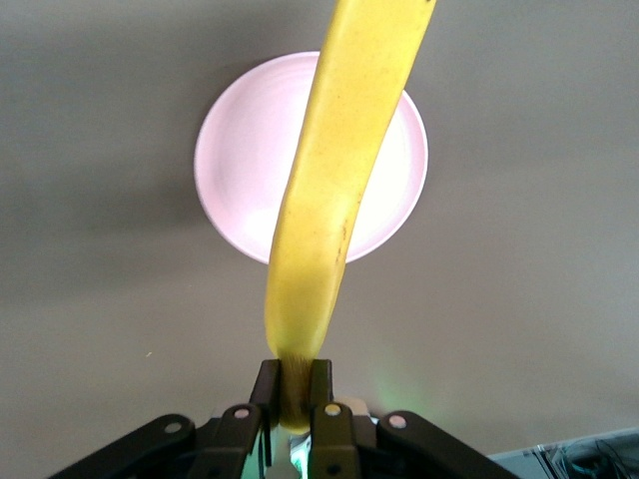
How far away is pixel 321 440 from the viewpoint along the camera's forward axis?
0.326 feet

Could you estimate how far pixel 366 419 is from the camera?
4.79 inches

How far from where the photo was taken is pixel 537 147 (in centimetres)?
36.7

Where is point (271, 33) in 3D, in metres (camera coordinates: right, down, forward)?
(-0.038, -0.155, 0.287)

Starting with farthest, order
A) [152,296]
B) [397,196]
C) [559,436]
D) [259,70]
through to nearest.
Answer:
[559,436] → [152,296] → [397,196] → [259,70]

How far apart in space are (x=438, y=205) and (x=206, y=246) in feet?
0.779

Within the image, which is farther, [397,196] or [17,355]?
[17,355]

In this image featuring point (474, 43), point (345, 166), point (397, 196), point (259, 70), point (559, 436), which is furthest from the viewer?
point (559, 436)

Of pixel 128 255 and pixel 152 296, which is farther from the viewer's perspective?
pixel 152 296

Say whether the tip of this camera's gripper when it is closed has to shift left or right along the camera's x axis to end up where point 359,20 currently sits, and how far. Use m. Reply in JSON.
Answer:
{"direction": "right", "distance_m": 0.024}

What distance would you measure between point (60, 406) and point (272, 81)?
494 millimetres

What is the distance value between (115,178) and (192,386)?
0.300 meters

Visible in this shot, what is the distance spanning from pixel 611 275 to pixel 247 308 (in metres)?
0.452

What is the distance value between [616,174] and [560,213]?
6.3cm

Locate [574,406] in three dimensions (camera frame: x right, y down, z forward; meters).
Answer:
(0.432, 0.284, 0.655)

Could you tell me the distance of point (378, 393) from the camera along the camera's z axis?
0.564 meters

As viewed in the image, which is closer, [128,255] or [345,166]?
[345,166]

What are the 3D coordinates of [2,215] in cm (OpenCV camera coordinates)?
(-28.5, -2.3, 34.1)

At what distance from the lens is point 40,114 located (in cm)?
29.9

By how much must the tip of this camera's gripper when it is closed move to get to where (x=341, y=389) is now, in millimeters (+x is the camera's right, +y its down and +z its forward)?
(39, 151, 382)

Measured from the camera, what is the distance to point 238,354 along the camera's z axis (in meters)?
0.481

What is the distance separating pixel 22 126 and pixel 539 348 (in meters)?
0.648

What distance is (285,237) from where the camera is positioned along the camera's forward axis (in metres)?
0.153

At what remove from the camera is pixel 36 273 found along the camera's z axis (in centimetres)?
37.9

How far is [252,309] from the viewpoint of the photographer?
1.446ft

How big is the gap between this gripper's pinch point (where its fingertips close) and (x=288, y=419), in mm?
16

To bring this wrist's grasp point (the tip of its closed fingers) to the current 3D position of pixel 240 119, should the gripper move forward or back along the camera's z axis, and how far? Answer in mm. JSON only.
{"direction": "forward", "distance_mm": 147}
